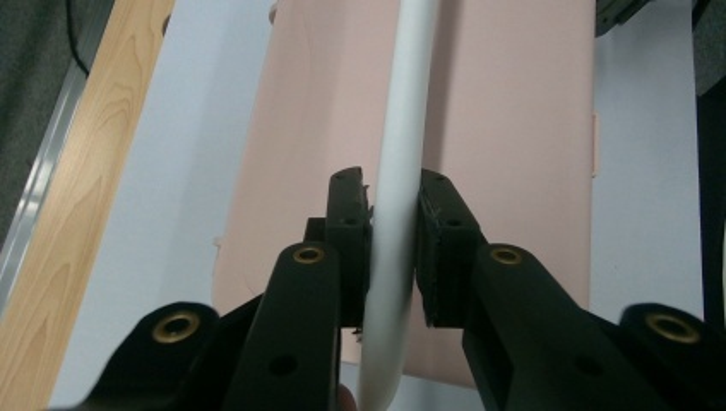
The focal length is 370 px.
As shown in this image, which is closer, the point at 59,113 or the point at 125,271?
the point at 125,271

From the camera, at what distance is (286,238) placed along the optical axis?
168mm

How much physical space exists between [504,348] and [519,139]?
0.391ft

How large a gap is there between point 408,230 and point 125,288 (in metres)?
0.308

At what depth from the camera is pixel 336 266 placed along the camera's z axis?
7.3 centimetres

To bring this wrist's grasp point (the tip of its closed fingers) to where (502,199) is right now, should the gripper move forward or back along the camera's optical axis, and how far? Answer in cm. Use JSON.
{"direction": "forward", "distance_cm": 4.7}

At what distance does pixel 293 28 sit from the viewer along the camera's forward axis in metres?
0.209

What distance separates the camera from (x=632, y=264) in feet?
1.007

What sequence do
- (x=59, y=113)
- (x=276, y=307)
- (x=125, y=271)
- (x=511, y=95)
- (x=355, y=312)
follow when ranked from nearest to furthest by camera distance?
(x=276, y=307) < (x=355, y=312) < (x=511, y=95) < (x=125, y=271) < (x=59, y=113)

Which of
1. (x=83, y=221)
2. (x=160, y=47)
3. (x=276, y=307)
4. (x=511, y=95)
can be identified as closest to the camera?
(x=276, y=307)

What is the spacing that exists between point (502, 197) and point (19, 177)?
4.300 ft

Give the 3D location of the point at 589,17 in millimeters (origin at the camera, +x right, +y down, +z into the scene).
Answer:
(103, -86, 168)

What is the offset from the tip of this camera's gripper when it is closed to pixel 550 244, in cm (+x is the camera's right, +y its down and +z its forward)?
(7.0, 2.0, 4.0)

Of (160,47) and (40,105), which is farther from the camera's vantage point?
(40,105)

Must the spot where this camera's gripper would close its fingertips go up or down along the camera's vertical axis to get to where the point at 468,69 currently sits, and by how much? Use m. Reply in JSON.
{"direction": "up", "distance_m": 0.058}

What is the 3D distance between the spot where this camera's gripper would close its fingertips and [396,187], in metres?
0.010

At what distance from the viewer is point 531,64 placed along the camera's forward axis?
16.7 centimetres

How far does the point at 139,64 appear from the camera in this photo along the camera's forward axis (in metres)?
0.380

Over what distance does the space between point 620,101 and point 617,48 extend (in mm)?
56

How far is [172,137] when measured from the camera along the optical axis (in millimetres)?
341

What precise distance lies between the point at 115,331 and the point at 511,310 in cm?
34.4

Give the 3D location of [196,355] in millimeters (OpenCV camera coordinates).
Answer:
(-25, 22, 54)

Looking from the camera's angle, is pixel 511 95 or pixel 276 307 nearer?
pixel 276 307

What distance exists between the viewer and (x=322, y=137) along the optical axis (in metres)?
0.180

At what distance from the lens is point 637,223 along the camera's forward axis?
0.314 m

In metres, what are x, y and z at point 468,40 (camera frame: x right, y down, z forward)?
(0.049, -0.078, 0.174)

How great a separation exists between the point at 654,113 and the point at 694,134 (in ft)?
0.123
